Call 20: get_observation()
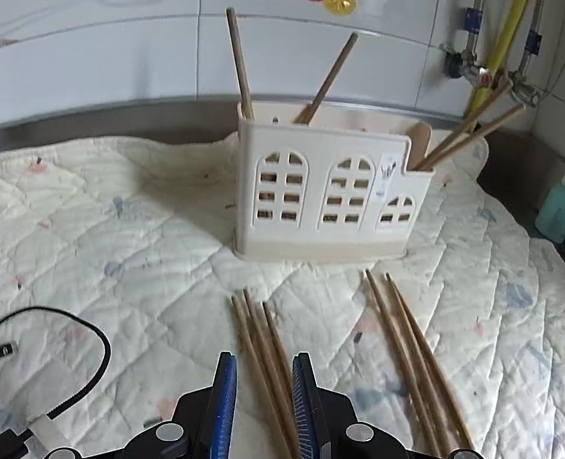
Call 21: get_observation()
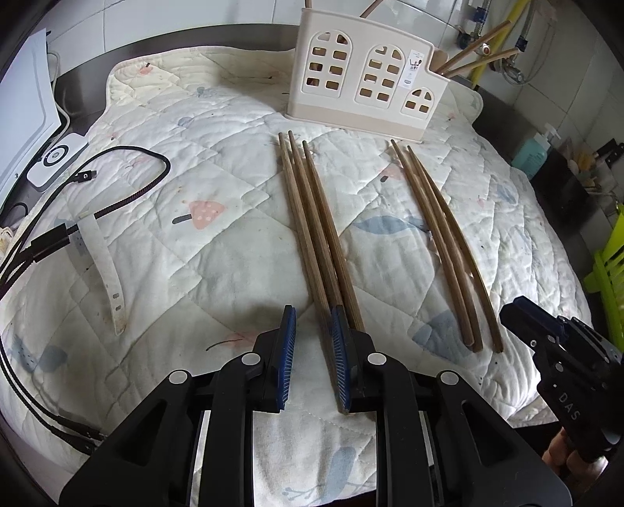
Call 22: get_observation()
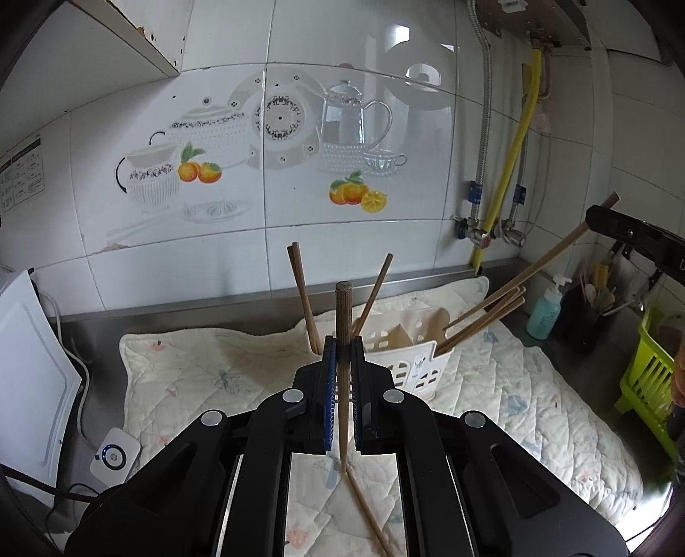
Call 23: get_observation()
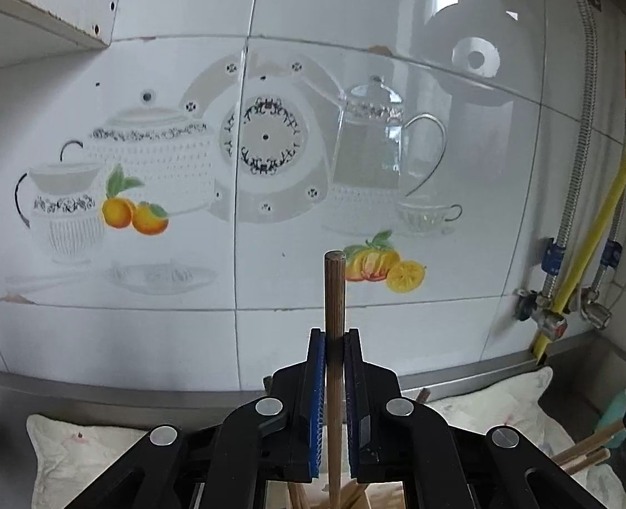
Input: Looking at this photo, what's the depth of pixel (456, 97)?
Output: 0.291m
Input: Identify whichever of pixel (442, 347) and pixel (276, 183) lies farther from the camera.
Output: pixel (442, 347)
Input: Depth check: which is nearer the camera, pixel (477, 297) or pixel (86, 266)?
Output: pixel (86, 266)
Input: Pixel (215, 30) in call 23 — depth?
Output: 0.231m
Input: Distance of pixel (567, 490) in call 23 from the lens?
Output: 0.041m
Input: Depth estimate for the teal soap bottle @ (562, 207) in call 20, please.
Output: 0.468m
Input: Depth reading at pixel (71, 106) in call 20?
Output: 0.384m
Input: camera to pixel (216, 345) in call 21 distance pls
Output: 0.112m
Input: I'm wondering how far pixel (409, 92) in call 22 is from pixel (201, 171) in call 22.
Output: 0.344m
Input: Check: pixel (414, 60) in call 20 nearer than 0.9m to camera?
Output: yes
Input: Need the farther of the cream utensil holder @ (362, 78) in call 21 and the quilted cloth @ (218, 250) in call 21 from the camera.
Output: the cream utensil holder
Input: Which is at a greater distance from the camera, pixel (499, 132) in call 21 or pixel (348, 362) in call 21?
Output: pixel (499, 132) in call 21
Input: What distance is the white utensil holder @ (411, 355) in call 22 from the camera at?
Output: 0.291m
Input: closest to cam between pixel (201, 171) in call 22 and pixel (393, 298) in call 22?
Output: pixel (201, 171) in call 22
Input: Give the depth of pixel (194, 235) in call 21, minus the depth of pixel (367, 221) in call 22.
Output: -0.289m
